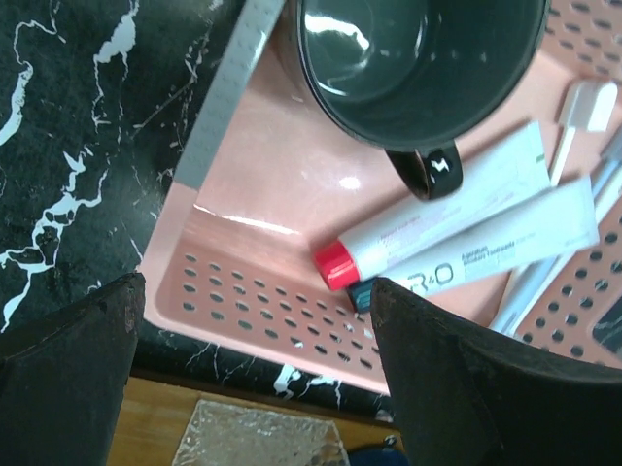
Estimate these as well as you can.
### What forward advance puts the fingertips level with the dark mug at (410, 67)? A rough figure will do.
The remaining forward travel before the fingers are even with the dark mug at (410, 67) is 0.13 metres.

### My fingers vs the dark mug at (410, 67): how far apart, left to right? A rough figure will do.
The left-right offset of the dark mug at (410, 67) with respect to the end effector is 0.08 metres to the right.

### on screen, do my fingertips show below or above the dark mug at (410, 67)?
In the photo, the fingertips are below the dark mug at (410, 67).

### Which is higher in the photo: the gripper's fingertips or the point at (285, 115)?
The point at (285, 115) is higher in the photo.

